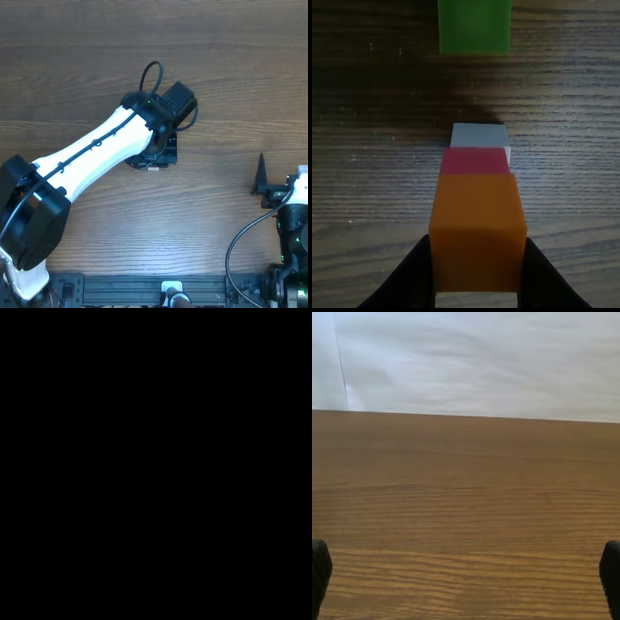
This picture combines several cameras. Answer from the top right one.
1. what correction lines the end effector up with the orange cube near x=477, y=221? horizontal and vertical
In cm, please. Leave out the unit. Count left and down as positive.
-0.2, -2.0
